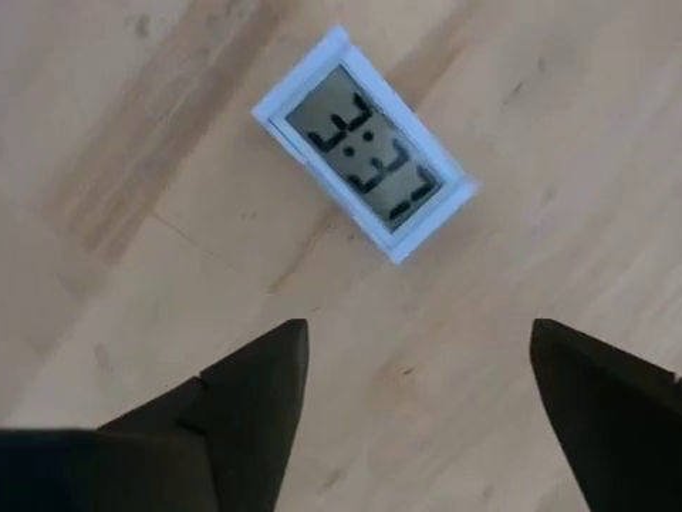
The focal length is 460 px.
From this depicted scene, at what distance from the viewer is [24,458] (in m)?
0.037

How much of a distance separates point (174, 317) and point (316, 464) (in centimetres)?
7.6

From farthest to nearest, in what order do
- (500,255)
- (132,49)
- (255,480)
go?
(500,255) > (132,49) > (255,480)

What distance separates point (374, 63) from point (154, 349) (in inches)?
4.67

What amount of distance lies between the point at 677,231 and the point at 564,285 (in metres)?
0.046

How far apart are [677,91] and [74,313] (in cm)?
21.5

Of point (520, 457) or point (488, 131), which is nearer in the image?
point (488, 131)

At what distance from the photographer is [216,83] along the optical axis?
0.141 m

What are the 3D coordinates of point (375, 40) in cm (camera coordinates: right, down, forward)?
(1.1, -6.6, 14.0)

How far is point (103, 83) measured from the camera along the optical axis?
14.0cm

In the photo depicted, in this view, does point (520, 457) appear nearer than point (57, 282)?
No

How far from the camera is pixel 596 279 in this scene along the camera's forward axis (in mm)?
162

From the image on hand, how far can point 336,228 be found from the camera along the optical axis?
153 millimetres

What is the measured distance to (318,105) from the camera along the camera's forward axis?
0.438 feet

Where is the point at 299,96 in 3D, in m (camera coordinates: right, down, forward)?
(-0.012, -0.045, 0.132)

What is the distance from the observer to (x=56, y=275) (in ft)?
0.501

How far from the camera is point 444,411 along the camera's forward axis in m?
0.172
